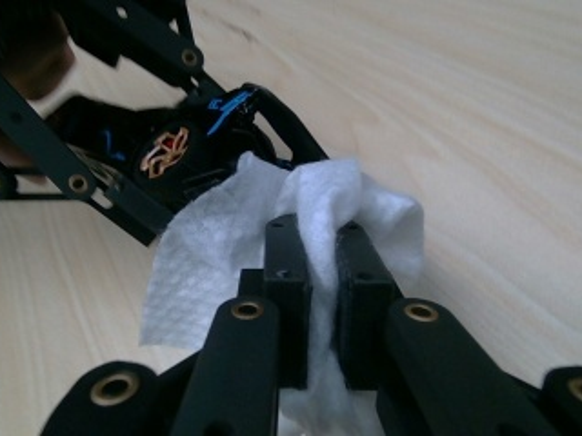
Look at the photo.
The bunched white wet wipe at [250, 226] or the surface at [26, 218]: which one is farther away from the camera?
surface at [26, 218]

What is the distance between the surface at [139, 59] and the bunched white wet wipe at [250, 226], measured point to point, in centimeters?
7.3

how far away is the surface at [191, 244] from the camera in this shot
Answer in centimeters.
11.0

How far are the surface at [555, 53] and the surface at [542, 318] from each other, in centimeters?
14.3

